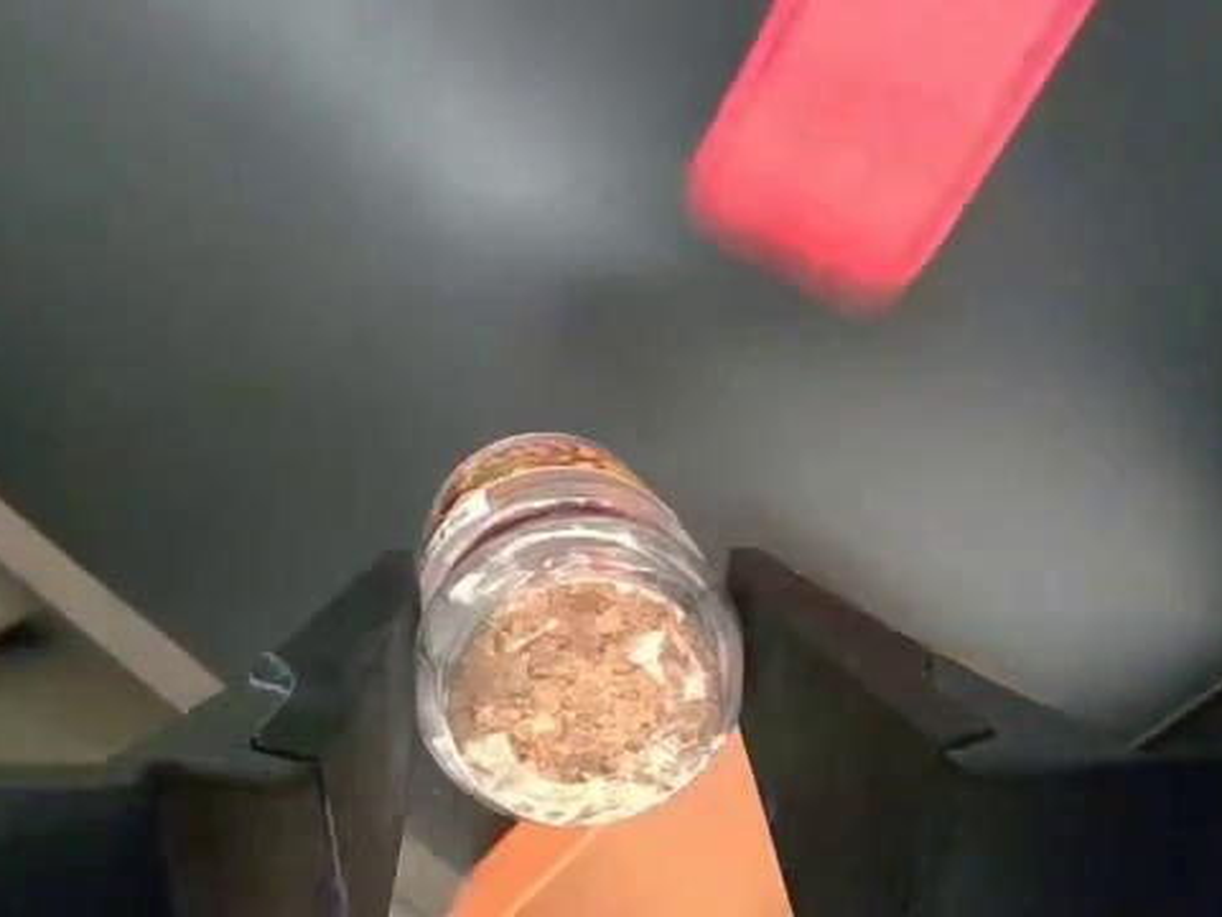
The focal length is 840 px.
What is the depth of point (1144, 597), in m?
0.237
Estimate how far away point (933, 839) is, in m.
0.062
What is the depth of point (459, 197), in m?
0.252
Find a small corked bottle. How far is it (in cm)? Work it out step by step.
Location: (579, 638)
Opposite edges: (421, 629), (737, 629)
Size in the image = 737 - 421 = 316 px
True size ≈ 3.5 cm
Depth = focal length · true size / size in the image = 840 · 3.5 / 316 = 9.3 cm
